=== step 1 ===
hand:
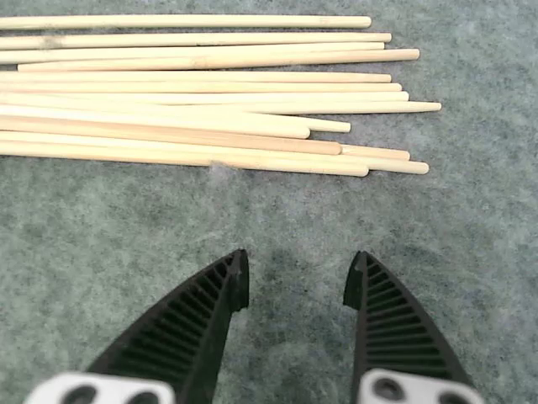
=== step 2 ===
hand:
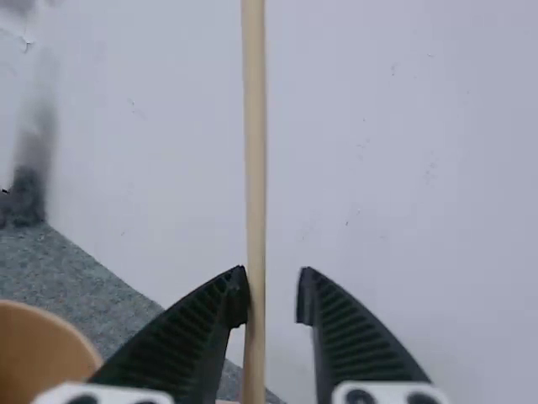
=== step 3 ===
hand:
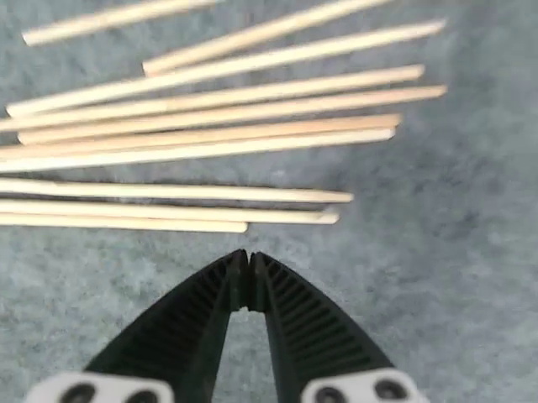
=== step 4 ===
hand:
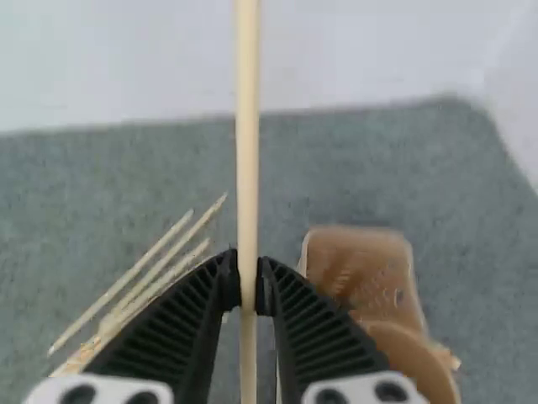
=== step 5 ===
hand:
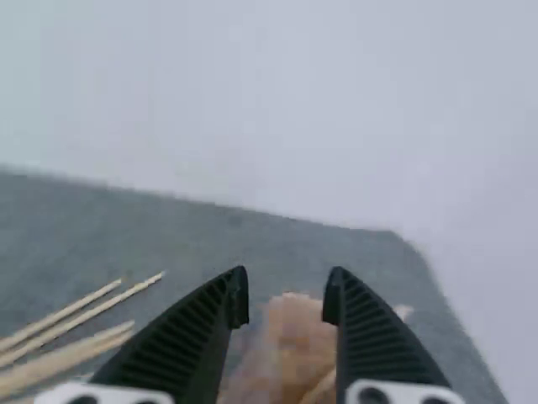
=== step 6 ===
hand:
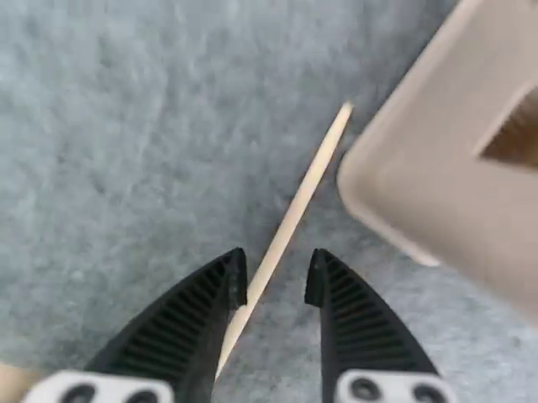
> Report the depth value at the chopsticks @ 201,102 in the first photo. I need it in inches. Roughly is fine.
7
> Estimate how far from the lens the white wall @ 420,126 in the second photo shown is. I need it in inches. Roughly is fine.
11
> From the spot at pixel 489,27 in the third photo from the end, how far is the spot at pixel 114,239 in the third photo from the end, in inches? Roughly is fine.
21
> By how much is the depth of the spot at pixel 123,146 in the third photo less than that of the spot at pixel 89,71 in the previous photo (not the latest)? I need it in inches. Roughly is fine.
9
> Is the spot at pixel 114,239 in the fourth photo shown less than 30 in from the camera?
Yes
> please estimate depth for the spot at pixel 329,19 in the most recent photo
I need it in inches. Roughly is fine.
5
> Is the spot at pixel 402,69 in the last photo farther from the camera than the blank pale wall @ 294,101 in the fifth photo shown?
No
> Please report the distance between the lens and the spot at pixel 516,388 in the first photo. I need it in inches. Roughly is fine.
6
